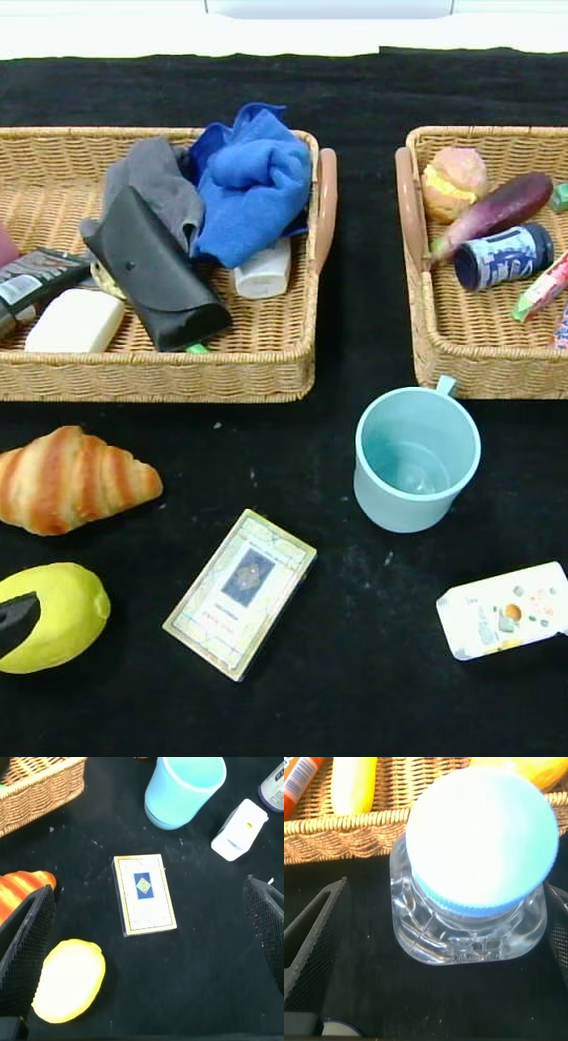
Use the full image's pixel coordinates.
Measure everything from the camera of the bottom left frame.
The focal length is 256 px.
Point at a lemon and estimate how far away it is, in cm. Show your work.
Location: (68, 979)
Endpoints: (58, 1023), (82, 940)
Size in pixels = sqrt((82 - 58)**2 + (1023 - 940)**2) = 86 px
True size ~ 7.3 cm
Depth = focal length * true size / size in pixels = 256 * 7.3 / 86 = 21.7 cm
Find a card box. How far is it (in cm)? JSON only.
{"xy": [144, 893], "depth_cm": 30.6}
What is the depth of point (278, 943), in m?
0.094
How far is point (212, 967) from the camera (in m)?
0.314
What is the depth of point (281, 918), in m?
0.092
